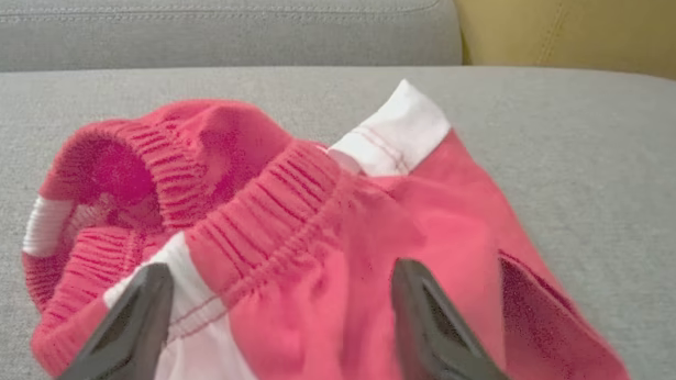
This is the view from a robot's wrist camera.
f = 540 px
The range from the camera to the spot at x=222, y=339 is 4.1 in.
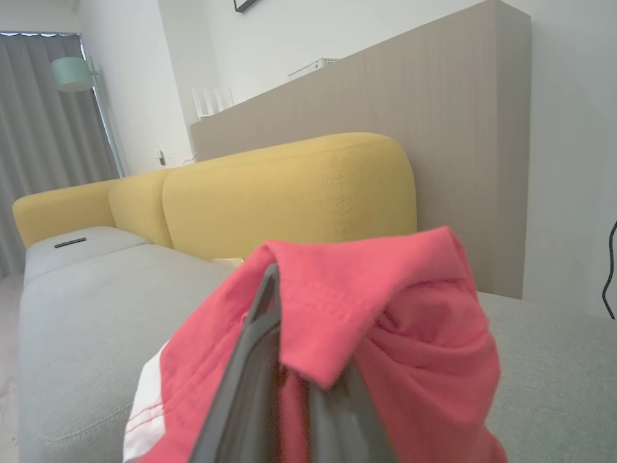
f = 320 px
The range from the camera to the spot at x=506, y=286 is 33.5 in.
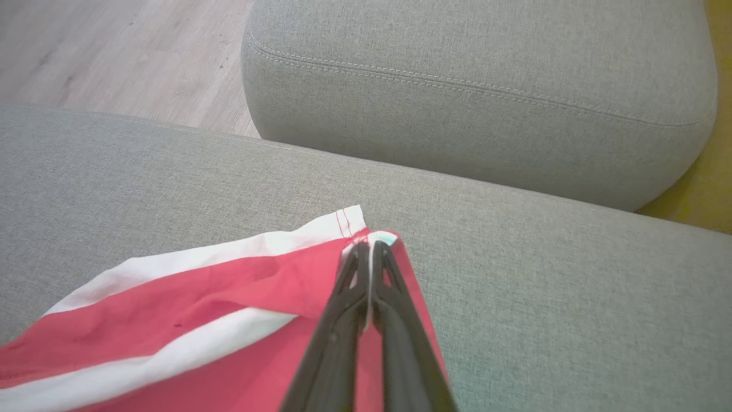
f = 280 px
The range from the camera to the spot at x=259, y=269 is 6.7 in.
